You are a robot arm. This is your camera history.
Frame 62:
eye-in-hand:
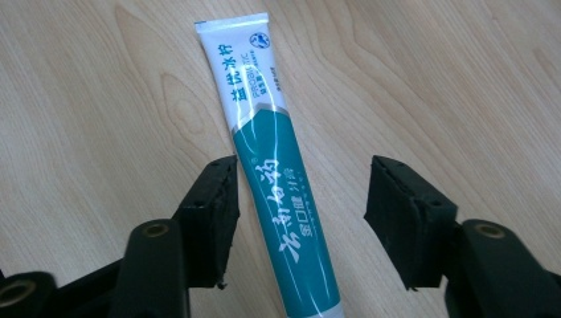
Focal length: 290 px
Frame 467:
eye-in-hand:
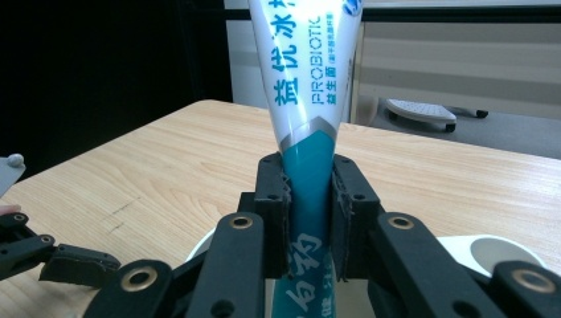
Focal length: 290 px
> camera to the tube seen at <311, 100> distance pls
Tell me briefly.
0.088 meters or so.
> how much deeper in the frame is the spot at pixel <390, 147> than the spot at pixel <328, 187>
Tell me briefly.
About 0.270 meters further away.
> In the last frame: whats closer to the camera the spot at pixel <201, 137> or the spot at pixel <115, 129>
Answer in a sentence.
The nearer one is the spot at pixel <201, 137>.
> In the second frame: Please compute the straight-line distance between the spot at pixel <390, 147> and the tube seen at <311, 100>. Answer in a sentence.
I get 0.302 meters.
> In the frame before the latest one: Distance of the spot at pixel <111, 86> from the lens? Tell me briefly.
Roughly 0.177 meters from the viewpoint.
